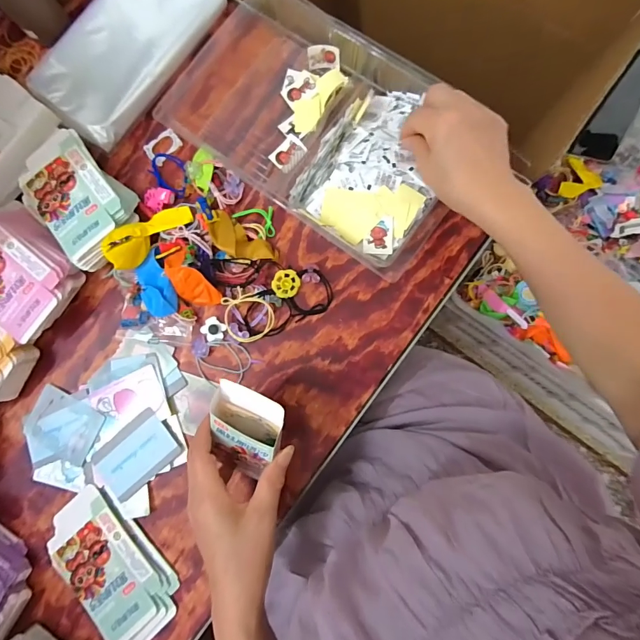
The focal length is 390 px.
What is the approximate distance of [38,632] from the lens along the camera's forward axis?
0.428 meters

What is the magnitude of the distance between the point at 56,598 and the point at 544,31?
95.1 centimetres

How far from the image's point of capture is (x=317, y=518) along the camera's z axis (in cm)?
42.8

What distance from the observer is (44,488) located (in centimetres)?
44.8

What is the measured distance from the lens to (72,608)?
436 mm

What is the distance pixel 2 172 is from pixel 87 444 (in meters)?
0.344

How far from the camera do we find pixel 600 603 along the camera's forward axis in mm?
190

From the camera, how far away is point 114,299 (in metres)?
0.455

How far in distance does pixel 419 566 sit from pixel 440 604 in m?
0.022

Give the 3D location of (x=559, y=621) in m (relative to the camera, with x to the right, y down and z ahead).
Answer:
(0.105, 0.130, 0.187)

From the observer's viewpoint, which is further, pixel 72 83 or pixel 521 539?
pixel 72 83

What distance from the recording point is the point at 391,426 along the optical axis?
0.484m

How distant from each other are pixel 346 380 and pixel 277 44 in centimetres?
42.5

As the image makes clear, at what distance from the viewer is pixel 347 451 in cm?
48.1

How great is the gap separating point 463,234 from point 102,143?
44.3 centimetres

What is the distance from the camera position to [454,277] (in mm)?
440

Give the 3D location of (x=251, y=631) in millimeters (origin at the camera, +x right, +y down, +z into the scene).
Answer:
(-54, 239, 322)

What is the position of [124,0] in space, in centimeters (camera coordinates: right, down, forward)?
(-24.9, -40.8, 45.2)

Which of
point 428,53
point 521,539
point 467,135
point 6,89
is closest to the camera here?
point 521,539

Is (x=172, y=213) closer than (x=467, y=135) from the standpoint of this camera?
No

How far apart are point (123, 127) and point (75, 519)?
1.503 ft

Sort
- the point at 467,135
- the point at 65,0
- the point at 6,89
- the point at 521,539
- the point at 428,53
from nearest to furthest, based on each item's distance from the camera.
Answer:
1. the point at 521,539
2. the point at 467,135
3. the point at 6,89
4. the point at 65,0
5. the point at 428,53

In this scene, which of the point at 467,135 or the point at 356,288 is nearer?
the point at 467,135
